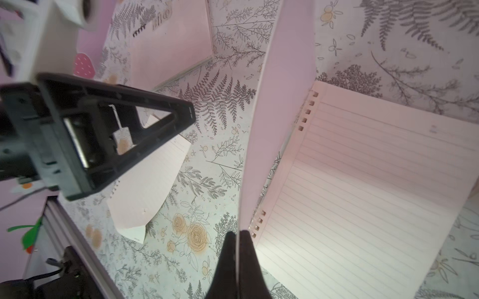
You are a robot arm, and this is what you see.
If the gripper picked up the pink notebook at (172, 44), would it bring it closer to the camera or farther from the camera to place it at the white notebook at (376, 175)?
closer
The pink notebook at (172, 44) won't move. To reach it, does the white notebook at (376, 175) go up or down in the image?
up
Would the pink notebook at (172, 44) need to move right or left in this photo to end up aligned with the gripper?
right
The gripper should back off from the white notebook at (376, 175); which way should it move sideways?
left
